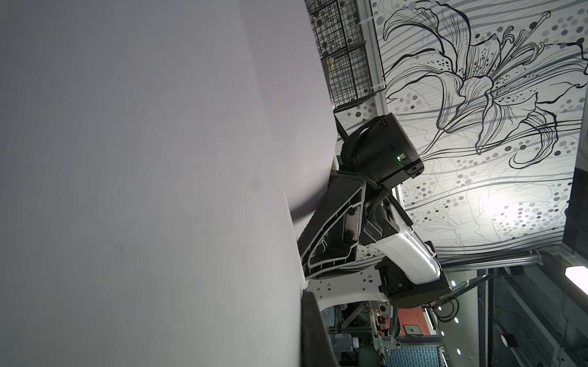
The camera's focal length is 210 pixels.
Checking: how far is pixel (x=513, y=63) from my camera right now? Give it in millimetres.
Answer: 536
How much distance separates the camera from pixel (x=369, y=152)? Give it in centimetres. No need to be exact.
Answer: 22
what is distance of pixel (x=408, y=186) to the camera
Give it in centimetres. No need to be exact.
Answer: 71
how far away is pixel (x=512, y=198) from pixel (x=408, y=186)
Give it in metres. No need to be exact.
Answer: 0.32
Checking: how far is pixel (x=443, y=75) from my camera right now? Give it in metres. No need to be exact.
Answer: 0.57
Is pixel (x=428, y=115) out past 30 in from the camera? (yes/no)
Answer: No.
